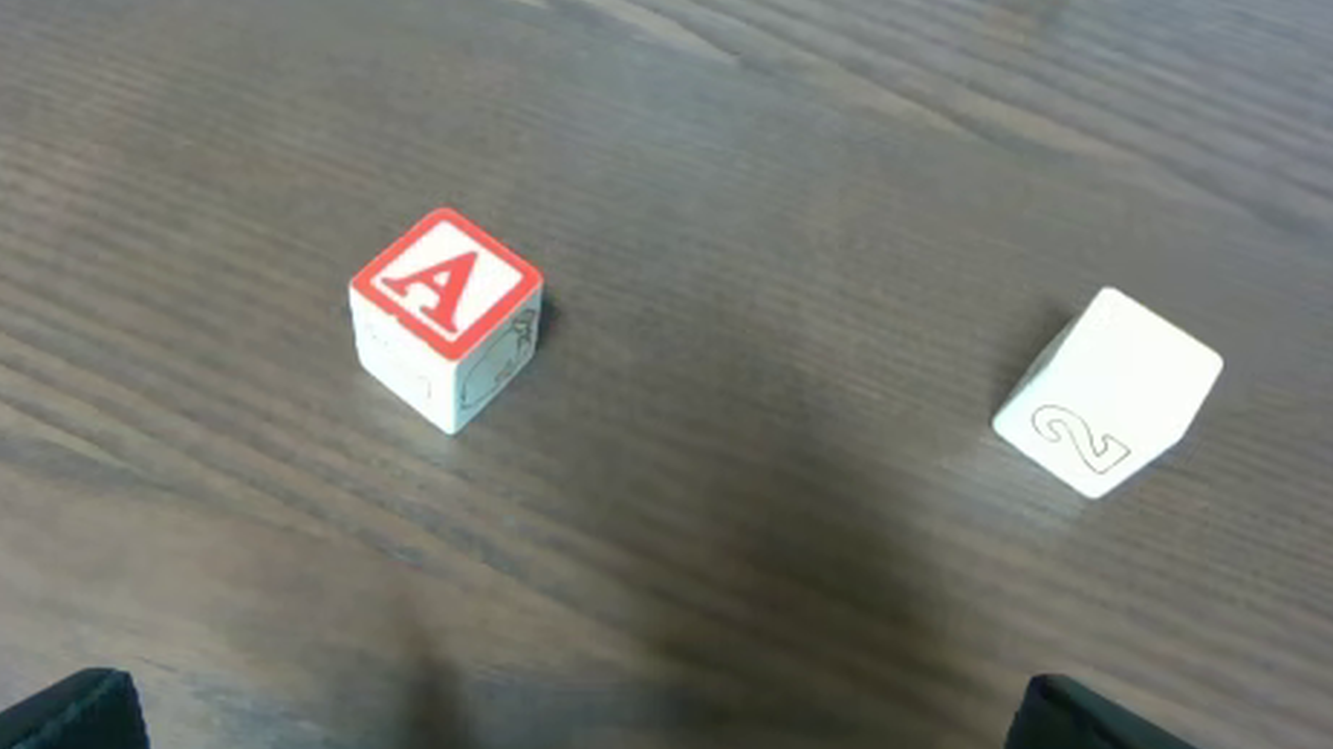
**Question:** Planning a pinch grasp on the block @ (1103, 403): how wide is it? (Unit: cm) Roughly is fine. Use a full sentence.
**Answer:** The block @ (1103, 403) is approximately 3 centimeters in width.

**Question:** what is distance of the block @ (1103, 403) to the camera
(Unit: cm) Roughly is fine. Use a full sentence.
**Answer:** In camera coordinates, the block @ (1103, 403) has a depth of 20 centimeters.

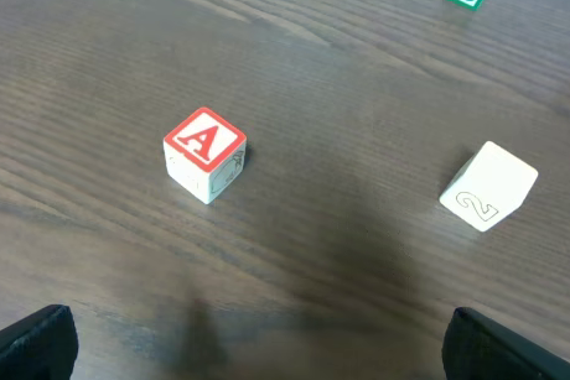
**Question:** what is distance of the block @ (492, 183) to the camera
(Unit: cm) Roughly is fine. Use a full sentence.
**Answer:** In camera coordinates, the block @ (492, 183) has a depth of 20 centimeters.

